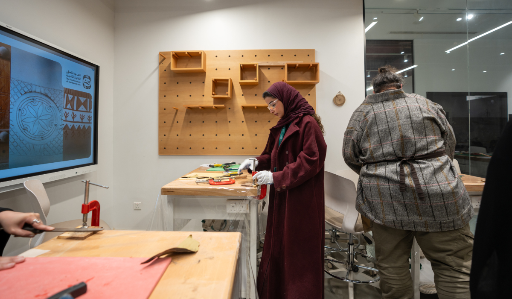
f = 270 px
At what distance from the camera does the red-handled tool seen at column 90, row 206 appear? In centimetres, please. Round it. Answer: 97 centimetres
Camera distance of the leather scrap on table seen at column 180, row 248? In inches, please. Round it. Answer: 31 inches
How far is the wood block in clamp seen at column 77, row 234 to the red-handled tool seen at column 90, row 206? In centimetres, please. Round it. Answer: 10 centimetres
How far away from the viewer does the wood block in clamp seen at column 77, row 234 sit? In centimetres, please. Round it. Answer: 92 centimetres
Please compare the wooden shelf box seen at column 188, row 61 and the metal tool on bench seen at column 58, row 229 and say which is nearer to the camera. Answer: the metal tool on bench
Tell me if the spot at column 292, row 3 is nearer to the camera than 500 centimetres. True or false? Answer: true
